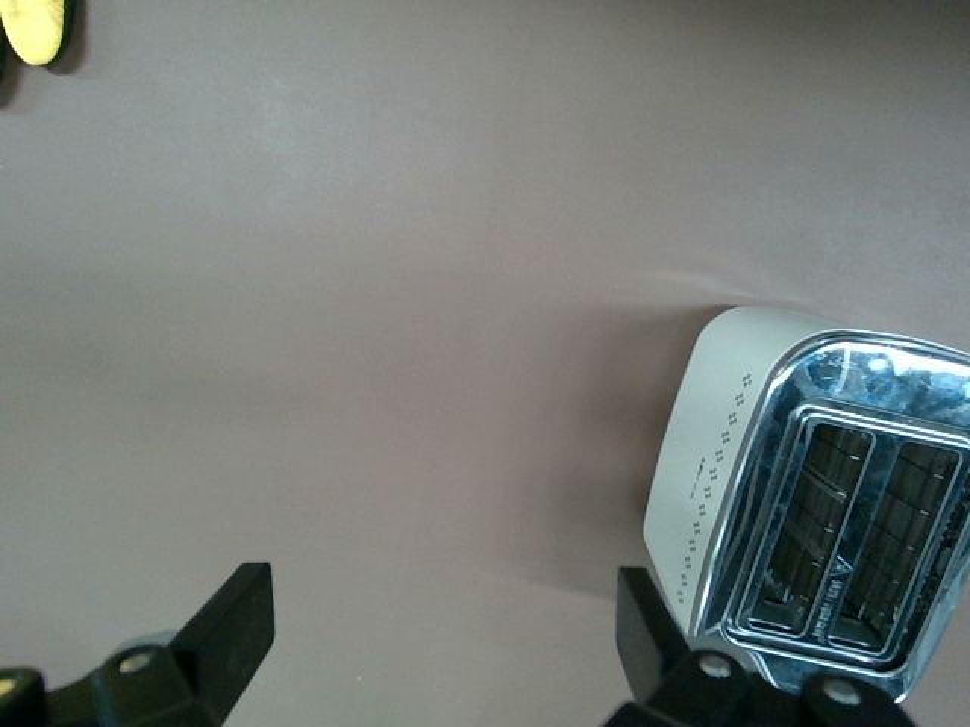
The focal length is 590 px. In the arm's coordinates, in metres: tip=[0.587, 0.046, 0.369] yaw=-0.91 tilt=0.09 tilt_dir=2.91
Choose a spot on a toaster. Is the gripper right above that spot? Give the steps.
Toaster: at (713, 456)
Where the gripper would land: (500, 363)
Error right in the picture ≈ 0.149 m
Error up in the picture ≈ -0.043 m
Picture right, in the arm's axes = (cos(yaw), sin(yaw)) = (cos(-0.91), sin(-0.91)) = (0.614, -0.790)
Picture up, in the arm's axes = (-sin(yaw), cos(yaw)) = (0.790, 0.614)
Move = error right × picture right + error up × picture up = 0.149 × (0.614, -0.790) + (-0.043) × (0.790, 0.614) = (0.058, -0.144) m
Goal = tip + move = (0.587, 0.046) + (0.058, -0.144) = (0.645, -0.098) m
Distance to move = √(0.058² + (-0.144)²) = 0.155 m
Lined up (within 0.02 m)? 0.155 ≥ 0.02, so no
